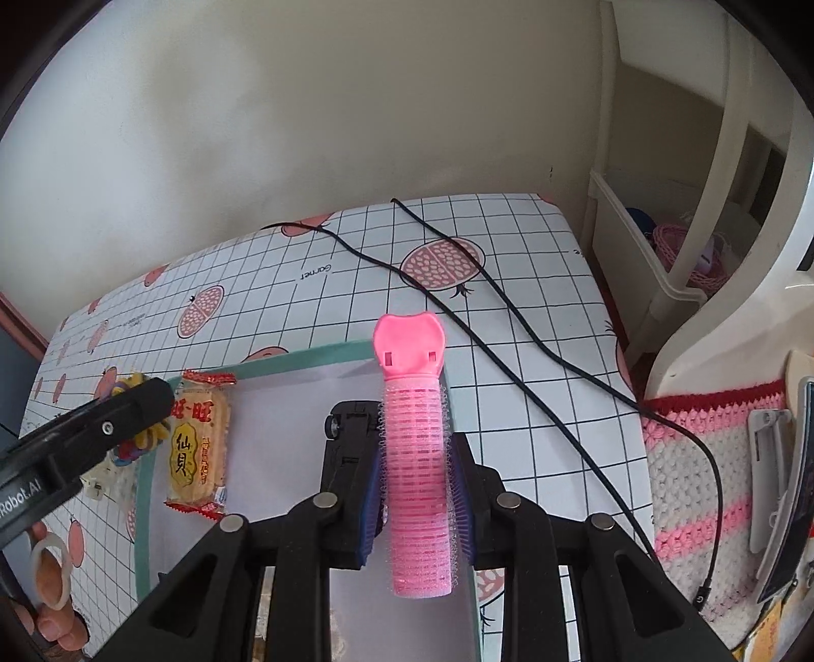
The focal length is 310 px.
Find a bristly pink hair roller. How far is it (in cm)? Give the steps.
Location: (408, 346)
Edge pixels: (385, 457), (446, 453)
Size in the image = sqrt((446 - 385)**2 + (457 - 453)**2) = 61 px
Real size ~ 2.2 cm
Depth = focal length * real size / size in the image = 310 * 2.2 / 61 = 11.2 cm
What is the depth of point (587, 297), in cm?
20.7
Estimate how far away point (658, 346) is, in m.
0.233
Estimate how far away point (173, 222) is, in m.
0.387
